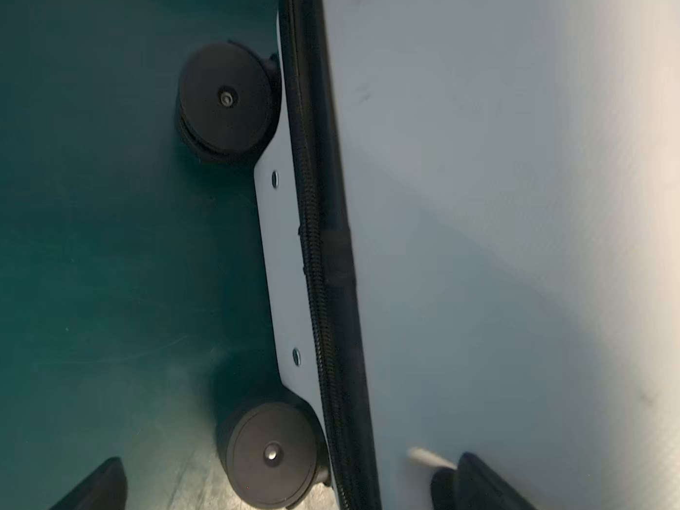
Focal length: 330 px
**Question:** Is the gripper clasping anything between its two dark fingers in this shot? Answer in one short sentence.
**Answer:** No, its fingers are spread apart and nothing is clasped between them.

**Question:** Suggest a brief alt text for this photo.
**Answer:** Black caster wheels beside a pale, zip-edged panel

**Question:** Report the point-to-point distance between the wheel at (272,452) and the spot at pixel (94,28).
**Answer:** 273 mm

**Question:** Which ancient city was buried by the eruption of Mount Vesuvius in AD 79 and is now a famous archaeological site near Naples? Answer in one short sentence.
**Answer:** The city was Pompeii.

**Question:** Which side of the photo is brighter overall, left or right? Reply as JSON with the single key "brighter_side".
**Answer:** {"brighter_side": "right"}

**Question:** What is the direct line distance between the spot at pixel (44,269) and the spot at pixel (435,283)?
**Answer:** 213 mm

